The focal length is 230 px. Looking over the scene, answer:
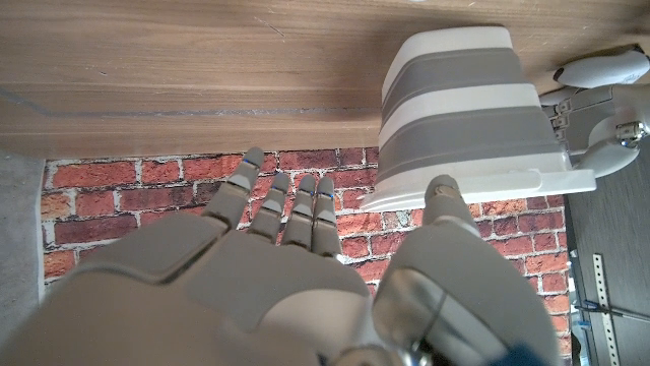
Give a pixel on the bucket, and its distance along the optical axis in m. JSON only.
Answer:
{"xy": [476, 117], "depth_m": 0.244}

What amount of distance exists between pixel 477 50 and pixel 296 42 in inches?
8.67

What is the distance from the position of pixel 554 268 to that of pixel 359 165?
813 millimetres

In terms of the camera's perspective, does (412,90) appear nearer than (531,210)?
Yes

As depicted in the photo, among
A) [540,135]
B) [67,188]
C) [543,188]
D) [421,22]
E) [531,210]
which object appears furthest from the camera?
[531,210]

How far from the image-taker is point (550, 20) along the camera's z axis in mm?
288

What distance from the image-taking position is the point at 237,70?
32.1 cm

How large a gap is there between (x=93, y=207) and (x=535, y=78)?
1.061m

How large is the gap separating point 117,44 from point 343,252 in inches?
25.16

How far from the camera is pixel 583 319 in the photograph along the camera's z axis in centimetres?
166.0

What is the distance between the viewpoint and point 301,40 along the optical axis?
27.7cm

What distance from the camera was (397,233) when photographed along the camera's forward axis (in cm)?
74.9

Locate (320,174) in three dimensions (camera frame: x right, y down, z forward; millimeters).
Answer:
(-27, -50, 733)

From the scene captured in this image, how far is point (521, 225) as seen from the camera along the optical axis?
2.753ft

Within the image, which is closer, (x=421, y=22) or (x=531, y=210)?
(x=421, y=22)

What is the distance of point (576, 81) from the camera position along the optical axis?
380mm

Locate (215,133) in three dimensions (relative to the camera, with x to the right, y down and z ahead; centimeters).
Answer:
(-26.2, -12.3, 52.3)

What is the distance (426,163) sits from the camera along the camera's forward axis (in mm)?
241
